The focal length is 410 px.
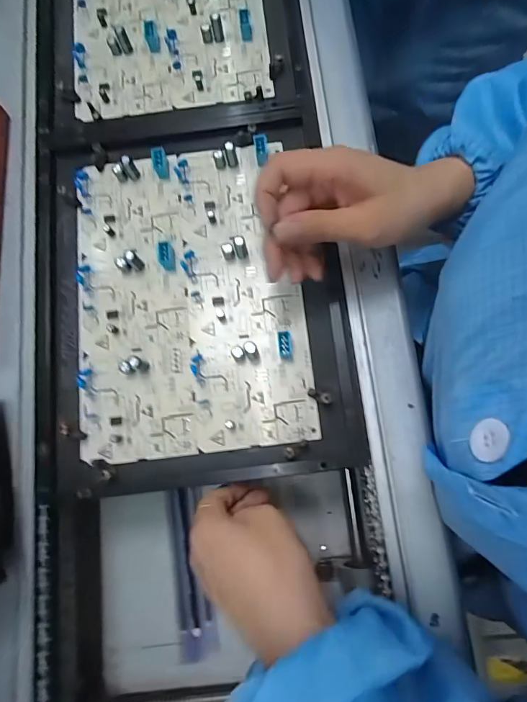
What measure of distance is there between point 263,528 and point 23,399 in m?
0.224

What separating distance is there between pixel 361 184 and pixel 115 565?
1.357 feet

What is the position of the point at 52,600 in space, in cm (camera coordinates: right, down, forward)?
(-16.0, 19.0, 31.0)

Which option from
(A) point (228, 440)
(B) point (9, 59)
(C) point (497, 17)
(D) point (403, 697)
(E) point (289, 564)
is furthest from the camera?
(C) point (497, 17)

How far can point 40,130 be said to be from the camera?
392 millimetres

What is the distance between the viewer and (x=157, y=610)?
39.5 centimetres

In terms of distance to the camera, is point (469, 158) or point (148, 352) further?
point (148, 352)

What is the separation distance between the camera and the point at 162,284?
357 mm

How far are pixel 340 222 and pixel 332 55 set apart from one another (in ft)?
1.100

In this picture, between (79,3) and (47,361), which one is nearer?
(47,361)

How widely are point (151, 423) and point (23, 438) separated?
0.333 feet

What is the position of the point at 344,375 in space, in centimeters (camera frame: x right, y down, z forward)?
(6.7, 2.1, 33.1)

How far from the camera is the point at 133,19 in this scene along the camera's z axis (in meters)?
0.423

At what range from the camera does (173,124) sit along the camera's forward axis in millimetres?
395

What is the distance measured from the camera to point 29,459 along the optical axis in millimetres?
327

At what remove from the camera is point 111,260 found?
36.4cm

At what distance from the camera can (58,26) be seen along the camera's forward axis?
41.5cm

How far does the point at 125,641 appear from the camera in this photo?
0.385 m

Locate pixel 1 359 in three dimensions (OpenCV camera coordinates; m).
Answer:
(-0.212, 0.008, 0.345)

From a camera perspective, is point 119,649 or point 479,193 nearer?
point 479,193

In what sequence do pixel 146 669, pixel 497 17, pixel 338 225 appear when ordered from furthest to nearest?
pixel 497 17, pixel 146 669, pixel 338 225

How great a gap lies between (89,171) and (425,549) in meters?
0.420

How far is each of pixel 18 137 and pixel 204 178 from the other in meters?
0.172
